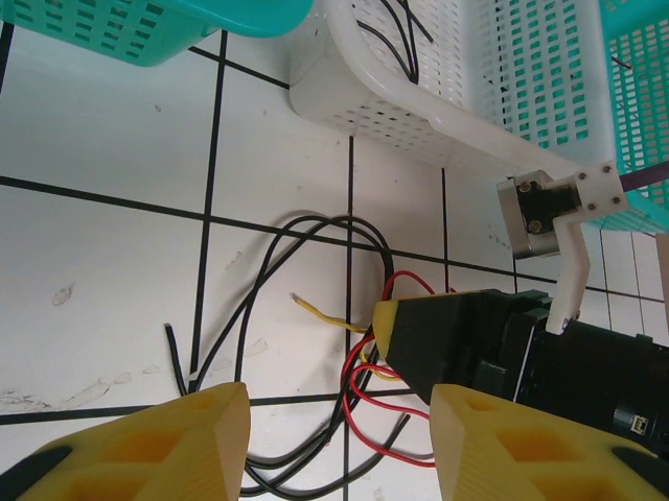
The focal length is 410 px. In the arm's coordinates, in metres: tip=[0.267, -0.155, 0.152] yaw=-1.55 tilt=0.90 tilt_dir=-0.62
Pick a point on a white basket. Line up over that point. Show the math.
White basket: pixel (514, 68)
Spot straight below the gripper: (166, 370)
Offset right in the image ~ 0.263 m
Offset up in the image ~ 0.253 m
Image right, in the arm's axes = (cos(yaw), sin(yaw)) = (cos(-1.55), sin(-1.55)) = (0.021, -1.000)
Image up, in the arm's axes = (-sin(yaw), cos(yaw)) = (1.000, 0.021)
Move = offset right * image right + offset up * image up = 0.263 * (0.021, -1.000) + 0.253 * (1.000, 0.021) = (0.259, -0.258) m
New position = tip + move = (0.267, -0.155) + (0.259, -0.258) = (0.526, -0.413) m
Length of the move = sqrt(0.259**2 + (-0.258)**2) = 0.366 m
Lined up before moving (within 0.02 m)? 0.366 >= 0.02, so no
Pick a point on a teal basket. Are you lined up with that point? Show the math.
Teal basket: pixel (138, 31)
Spot straight below the gripper: (166, 370)
Offset right in the image ~ -0.037 m
Offset up in the image ~ 0.144 m
Image right, in the arm's axes = (cos(yaw), sin(yaw)) = (cos(-1.55), sin(-1.55)) = (0.021, -1.000)
Image up, in the arm's axes = (-sin(yaw), cos(yaw)) = (1.000, 0.021)
Move = offset right * image right + offset up * image up = -0.037 * (0.021, -1.000) + 0.144 * (1.000, 0.021) = (0.143, 0.040) m
New position = tip + move = (0.267, -0.155) + (0.143, 0.040) = (0.410, -0.115) m
Length of the move = sqrt(0.143**2 + 0.040**2) = 0.148 m
Lined up (within 0.02 m)? 0.148 >= 0.02, so no
